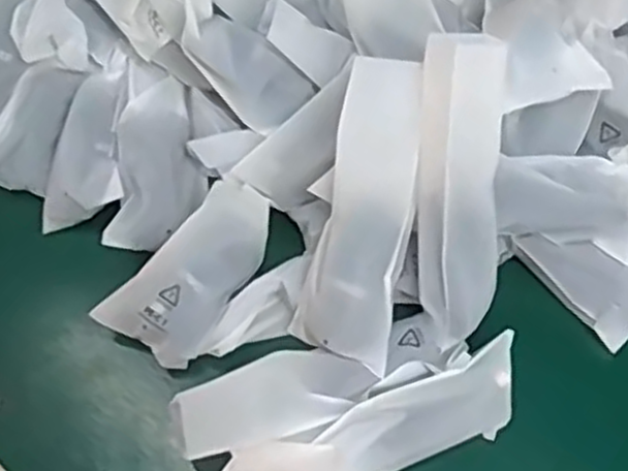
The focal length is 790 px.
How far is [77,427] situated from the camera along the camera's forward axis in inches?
17.00

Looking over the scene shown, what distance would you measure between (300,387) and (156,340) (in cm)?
8.8

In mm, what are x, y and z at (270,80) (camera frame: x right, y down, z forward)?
(-24, -88, 448)

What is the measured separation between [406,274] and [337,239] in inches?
1.77

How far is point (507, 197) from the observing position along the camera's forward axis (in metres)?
0.41

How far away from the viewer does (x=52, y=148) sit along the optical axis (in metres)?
0.48

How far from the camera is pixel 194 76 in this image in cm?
48.2

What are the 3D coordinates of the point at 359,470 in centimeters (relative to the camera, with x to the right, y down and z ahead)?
(2.3, 11.1, 37.5)

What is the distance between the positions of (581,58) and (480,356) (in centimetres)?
16.1

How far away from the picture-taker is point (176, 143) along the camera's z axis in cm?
48.0

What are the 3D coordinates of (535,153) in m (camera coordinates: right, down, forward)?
(0.121, -0.045, 0.421)

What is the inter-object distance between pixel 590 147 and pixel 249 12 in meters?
0.21

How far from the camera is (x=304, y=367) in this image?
393 millimetres

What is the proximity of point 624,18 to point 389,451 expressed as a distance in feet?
0.88

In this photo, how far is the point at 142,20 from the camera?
44.1 centimetres

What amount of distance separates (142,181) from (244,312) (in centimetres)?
10.2

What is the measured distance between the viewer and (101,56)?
488 millimetres

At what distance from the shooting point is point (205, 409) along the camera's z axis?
0.37 meters
